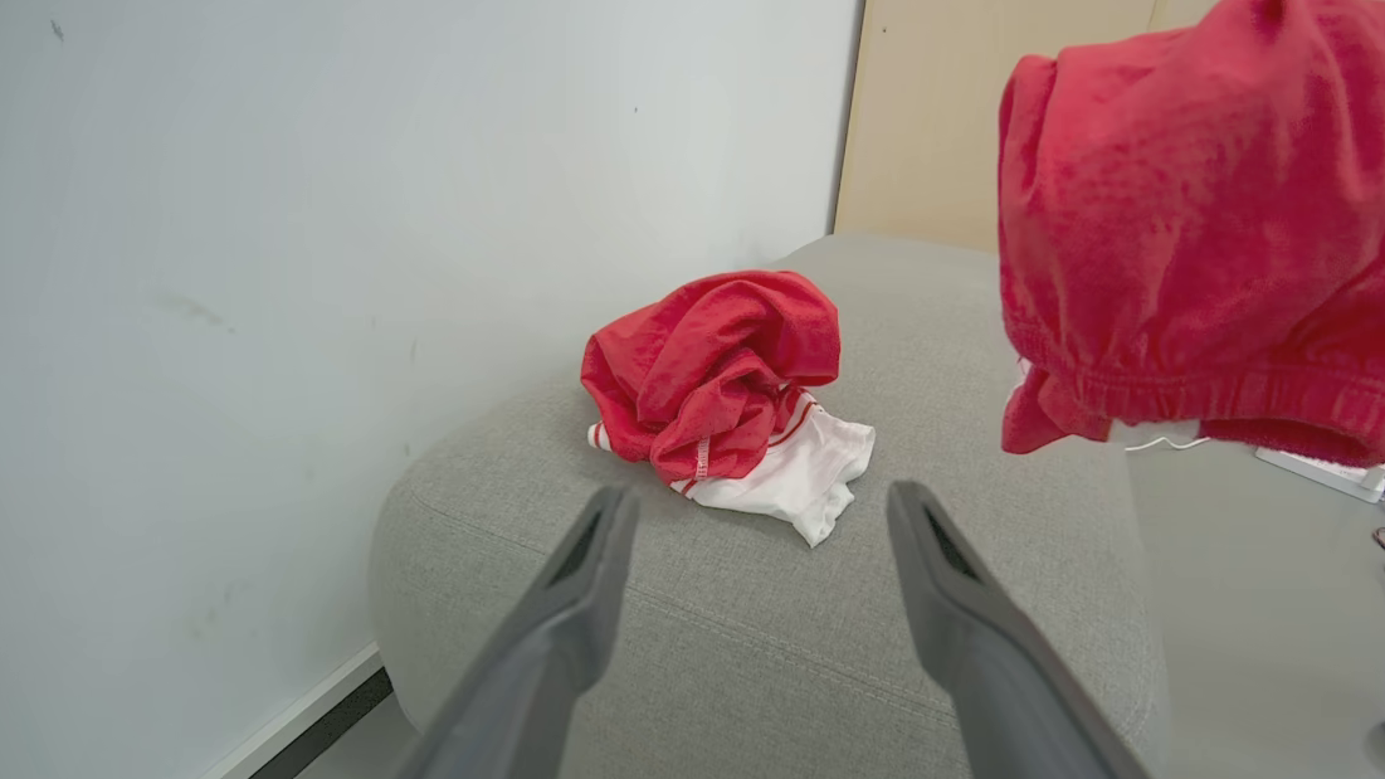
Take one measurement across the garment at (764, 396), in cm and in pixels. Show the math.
True span ~ 19.7 cm
Opposite edges: (614, 321), (871, 450)
Span in pixels = sqrt((871 - 614)**2 + (450 - 321)**2) = 288 px
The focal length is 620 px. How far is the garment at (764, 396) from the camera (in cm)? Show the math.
Depth = focal length * true span / span in pixels = 620 * 19.7 / 288 = 42.4 cm
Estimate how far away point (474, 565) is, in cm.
40.1
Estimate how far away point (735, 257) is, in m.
1.132
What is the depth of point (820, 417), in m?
0.450
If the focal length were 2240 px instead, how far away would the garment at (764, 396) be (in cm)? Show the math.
Depth = focal length * true span / span in pixels = 2240 * 19.7 / 288 = 153.2 cm
